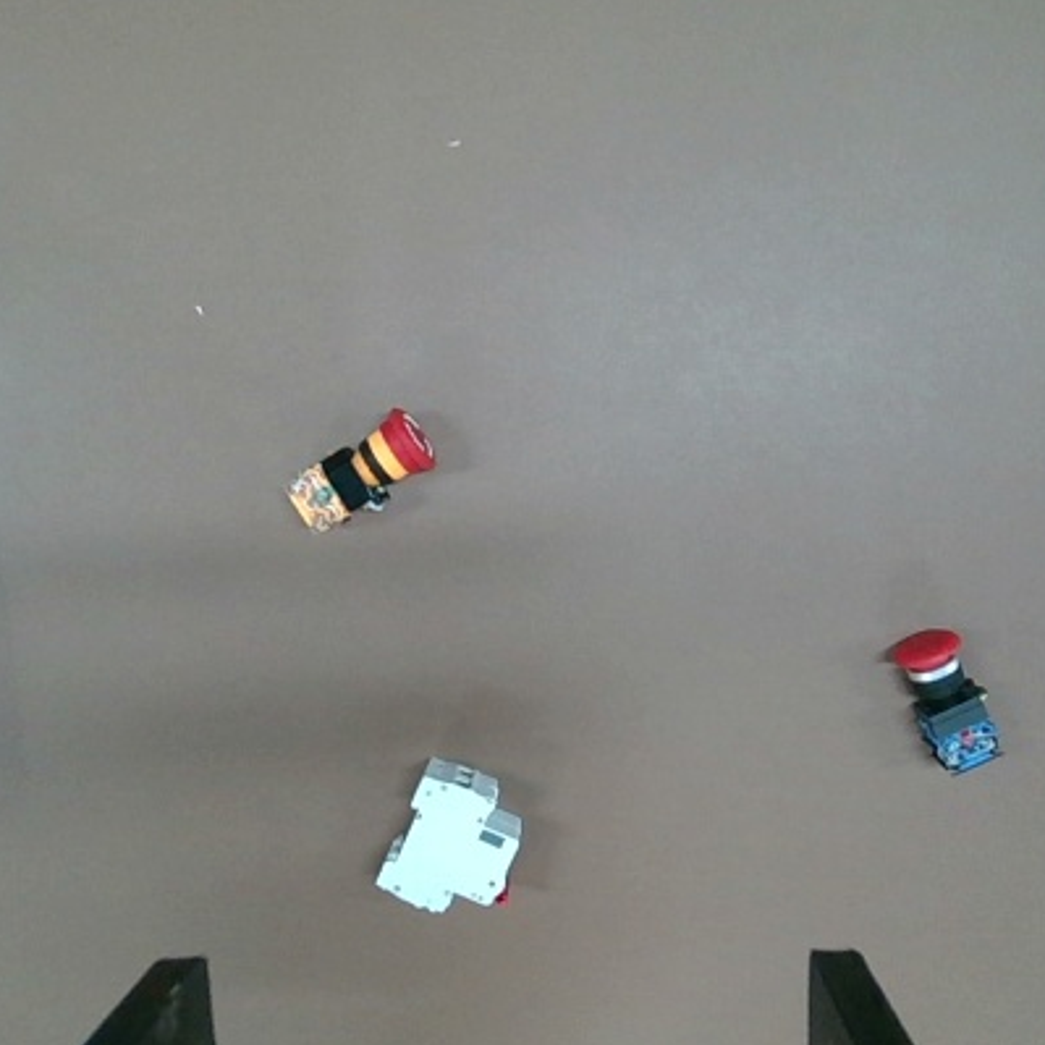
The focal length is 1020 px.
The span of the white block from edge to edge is 2.5 inches.
